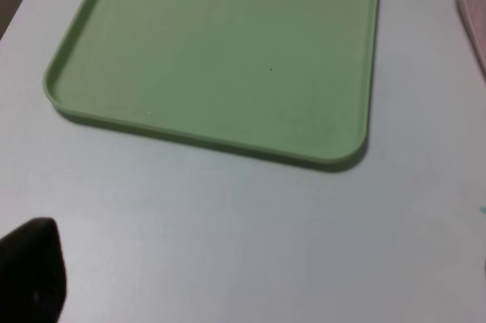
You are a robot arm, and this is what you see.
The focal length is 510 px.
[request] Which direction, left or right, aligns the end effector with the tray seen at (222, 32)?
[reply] left
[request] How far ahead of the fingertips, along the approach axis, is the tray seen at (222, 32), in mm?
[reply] 342 millimeters
